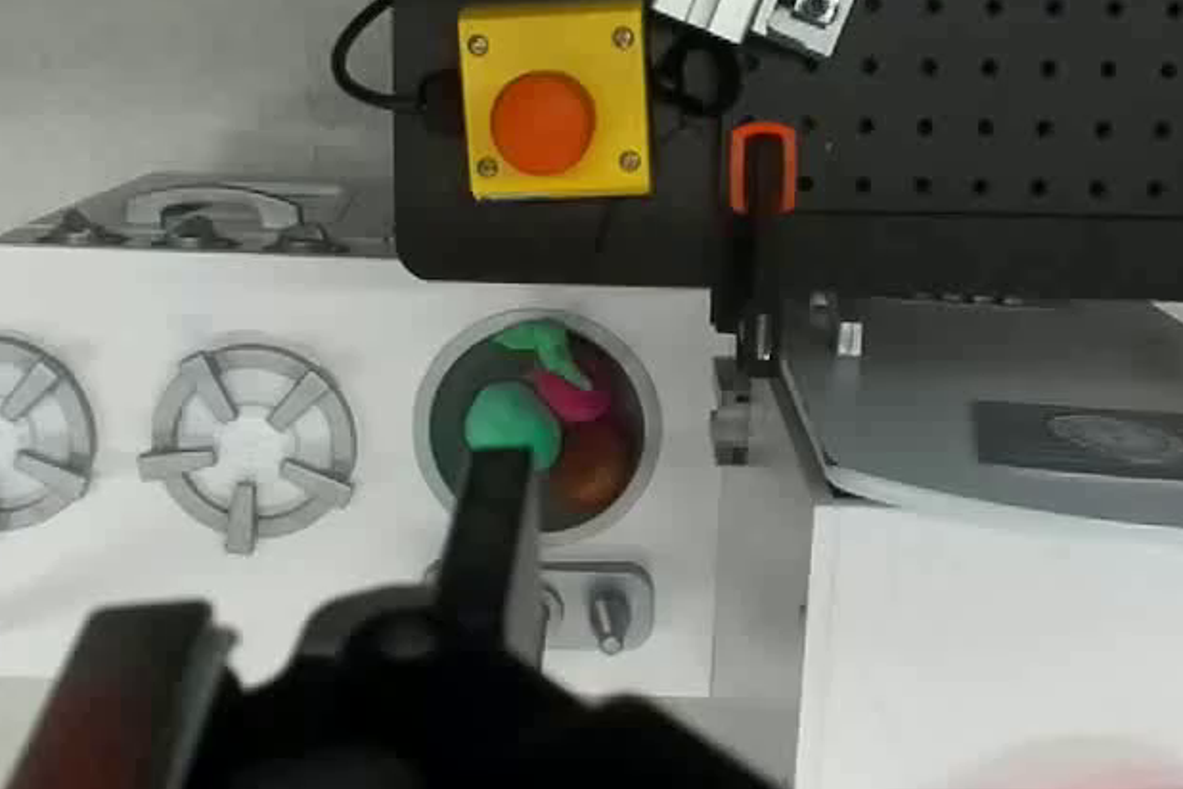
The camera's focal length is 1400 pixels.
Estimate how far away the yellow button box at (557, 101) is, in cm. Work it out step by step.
Actual size ≈ 7.3 cm
Edges: (463, 106), (647, 97)
Apparent size = √((647 - 463)² + (106 - 97)²) = 184 px
Distance from the camera = focal length × actual size / apparent size = 1400 × 7.3 / 184 = 55.5 cm
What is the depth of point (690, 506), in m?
0.961
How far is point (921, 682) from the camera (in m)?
0.563
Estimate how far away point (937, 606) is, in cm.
55.4
